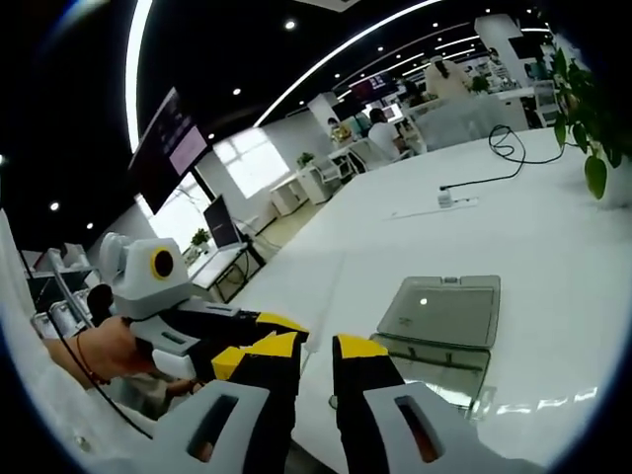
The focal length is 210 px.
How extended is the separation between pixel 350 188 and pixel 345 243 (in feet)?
1.93

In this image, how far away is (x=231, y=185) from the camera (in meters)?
4.84

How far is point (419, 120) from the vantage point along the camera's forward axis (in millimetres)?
1345

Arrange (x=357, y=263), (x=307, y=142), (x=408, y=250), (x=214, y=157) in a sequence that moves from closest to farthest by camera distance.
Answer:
(x=408, y=250) → (x=357, y=263) → (x=214, y=157) → (x=307, y=142)

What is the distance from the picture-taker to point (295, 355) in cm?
8.0

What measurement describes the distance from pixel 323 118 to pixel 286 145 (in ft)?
4.42

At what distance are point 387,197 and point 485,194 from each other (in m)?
0.38

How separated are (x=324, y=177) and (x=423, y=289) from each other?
3747 millimetres

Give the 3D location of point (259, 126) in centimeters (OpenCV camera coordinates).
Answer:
(-168.3, -332.8, 526.8)

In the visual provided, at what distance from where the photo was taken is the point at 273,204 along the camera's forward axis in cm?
544.8

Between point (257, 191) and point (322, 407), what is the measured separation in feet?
17.88

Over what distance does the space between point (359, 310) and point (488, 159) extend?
2.257 ft

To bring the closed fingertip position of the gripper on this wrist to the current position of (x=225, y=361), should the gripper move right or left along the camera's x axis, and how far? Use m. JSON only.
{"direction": "left", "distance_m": 0.056}

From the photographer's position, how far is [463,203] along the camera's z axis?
0.43 m

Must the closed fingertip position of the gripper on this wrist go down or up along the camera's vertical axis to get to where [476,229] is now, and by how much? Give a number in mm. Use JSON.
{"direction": "up", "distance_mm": 86}

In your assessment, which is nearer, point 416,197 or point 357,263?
point 357,263

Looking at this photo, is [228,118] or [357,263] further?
[228,118]

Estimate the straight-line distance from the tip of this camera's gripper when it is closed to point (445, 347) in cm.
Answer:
16.9

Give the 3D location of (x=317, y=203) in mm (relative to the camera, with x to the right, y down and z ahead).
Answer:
(9, -797, 4419)

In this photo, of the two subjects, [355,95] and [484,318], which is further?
[355,95]

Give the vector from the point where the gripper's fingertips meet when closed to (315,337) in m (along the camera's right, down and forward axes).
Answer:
(-0.007, 0.124, 0.249)

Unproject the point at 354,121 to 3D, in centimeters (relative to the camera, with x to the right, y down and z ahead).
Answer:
(65.8, -212.4, 324.7)

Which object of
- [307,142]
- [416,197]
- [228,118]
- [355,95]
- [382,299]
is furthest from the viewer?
[307,142]

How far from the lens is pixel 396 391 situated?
0.181 feet

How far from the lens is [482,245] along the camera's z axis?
303mm

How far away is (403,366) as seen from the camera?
229 millimetres

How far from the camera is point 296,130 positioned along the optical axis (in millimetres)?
5741
